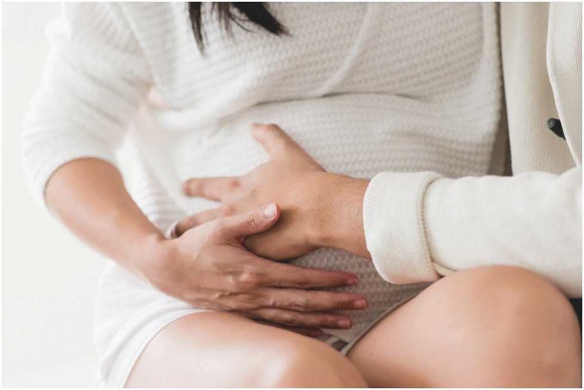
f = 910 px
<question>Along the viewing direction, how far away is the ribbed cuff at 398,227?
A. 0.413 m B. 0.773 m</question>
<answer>B</answer>
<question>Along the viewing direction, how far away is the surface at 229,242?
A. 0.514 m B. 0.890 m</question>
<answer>B</answer>
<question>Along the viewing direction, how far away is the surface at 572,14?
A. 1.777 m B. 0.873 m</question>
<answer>B</answer>
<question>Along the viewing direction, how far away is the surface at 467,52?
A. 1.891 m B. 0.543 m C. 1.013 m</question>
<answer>C</answer>
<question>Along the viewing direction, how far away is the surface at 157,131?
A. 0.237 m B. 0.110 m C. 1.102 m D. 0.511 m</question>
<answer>C</answer>
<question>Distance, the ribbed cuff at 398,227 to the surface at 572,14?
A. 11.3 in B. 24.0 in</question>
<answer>A</answer>
